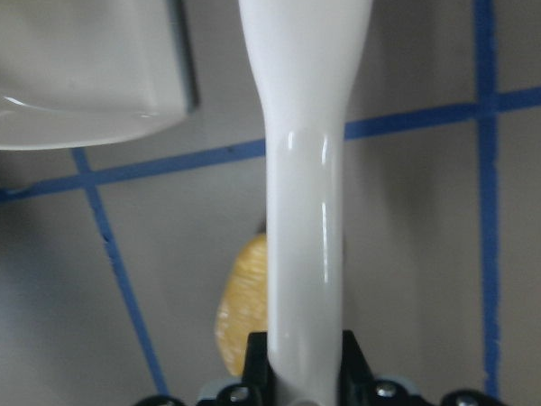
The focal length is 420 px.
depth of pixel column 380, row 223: 24.4cm
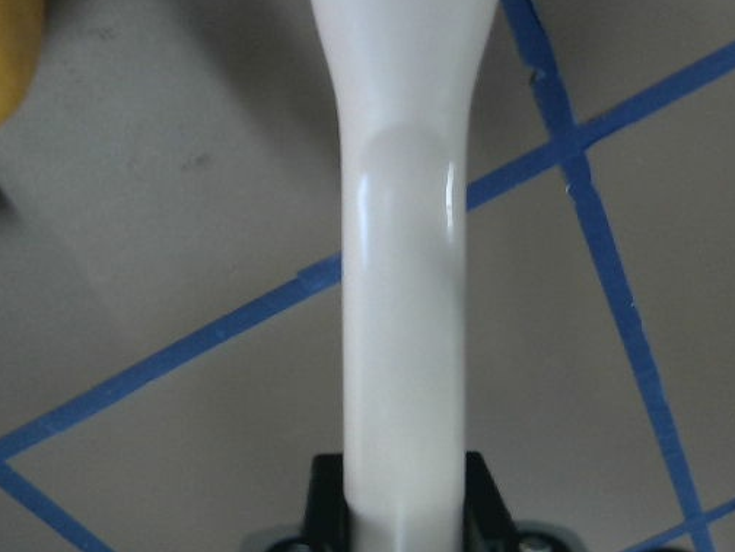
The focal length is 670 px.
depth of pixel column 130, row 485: 27.4cm
